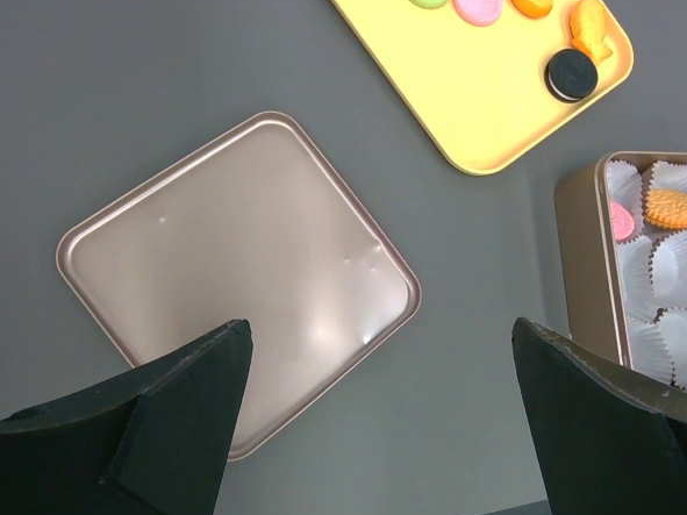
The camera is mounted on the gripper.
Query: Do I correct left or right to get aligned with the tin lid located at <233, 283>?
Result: left
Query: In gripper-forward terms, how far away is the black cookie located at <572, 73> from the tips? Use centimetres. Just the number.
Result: 30.2
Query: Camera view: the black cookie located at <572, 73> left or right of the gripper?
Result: right
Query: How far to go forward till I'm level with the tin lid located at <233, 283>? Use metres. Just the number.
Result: 0.116
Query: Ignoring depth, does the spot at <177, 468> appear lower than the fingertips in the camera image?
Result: yes
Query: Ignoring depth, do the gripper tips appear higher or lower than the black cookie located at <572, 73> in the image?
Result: lower
